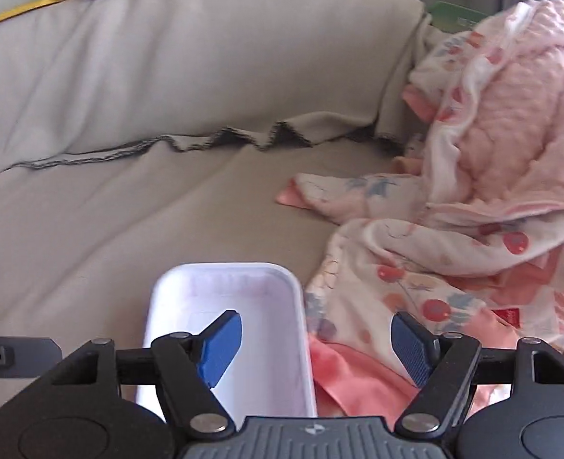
depth at the surface at (391, 125) - 54.8 centimeters
distance camera to the surface at (363, 235) - 33.1 centimeters
the surface at (213, 174) vs the surface at (191, 349) closest - The surface at (191, 349)
which farther the surface at (89, 370) vs the surface at (545, 104) - The surface at (545, 104)
the surface at (371, 91) depth - 56.4 centimeters
